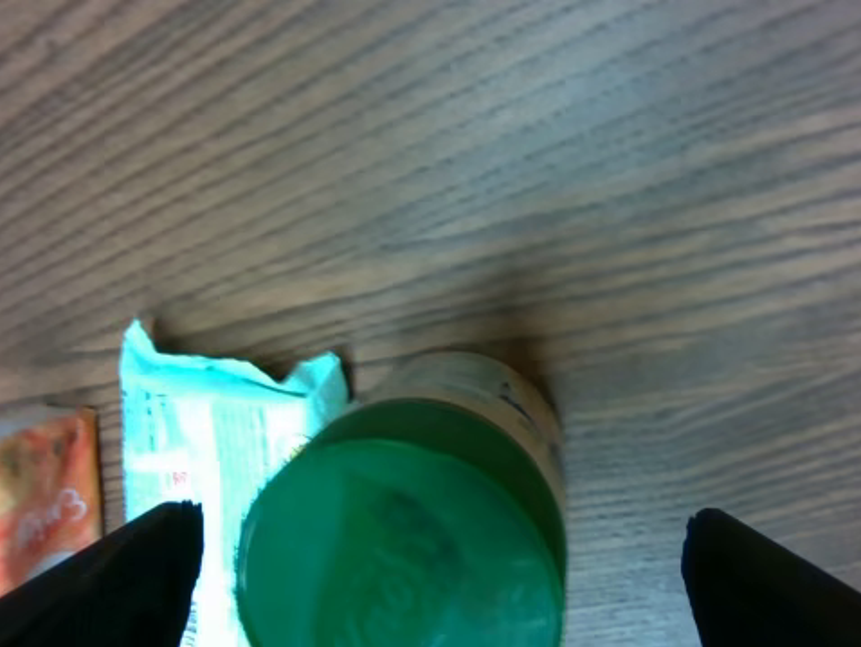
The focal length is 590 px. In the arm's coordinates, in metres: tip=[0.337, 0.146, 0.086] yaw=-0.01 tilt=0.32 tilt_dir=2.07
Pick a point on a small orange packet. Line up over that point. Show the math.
Small orange packet: pixel (0, 492)
Going straight down, the gripper lands at: (454, 506)
Gap right in the picture ≈ -0.148 m
Gap up in the picture ≈ -0.029 m (measured parallel to the ground, though from here the point appears above the landing spot)
Picture right, in the arm's axes = (cos(yaw), sin(yaw)) = (cos(-0.01), sin(-0.01)) = (1.000, -0.010)
Picture up, in the arm's axes = (-sin(yaw), cos(yaw)) = (0.010, 1.000)
Move = gap right × picture right + gap up × picture up = -0.148 × (1.000, -0.010) + (-0.029) × (0.010, 1.000) = (-0.148, -0.028) m
New position = tip + move = (0.337, 0.146) + (-0.148, -0.028) = (0.189, 0.118) m
Length of the move = √((-0.148)² + (-0.028)²) = 0.151 m
Lined up already (within 0.02 m)? 0.151 ≥ 0.02, so no
